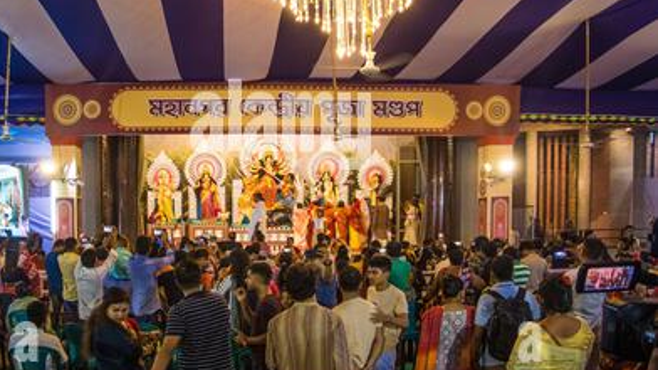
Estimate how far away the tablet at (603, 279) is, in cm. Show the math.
Endpoints: (575, 279), (638, 275)
Actual size ≈ 40.0 cm
Size in pixels = sqrt((638 - 575)^2 + (279 - 275)^2) = 63 px
Focal length ≈ 620 px
Distance from the camera = focal length * actual size / size in pixels = 620 * 40.0 / 63 = 393.7 cm
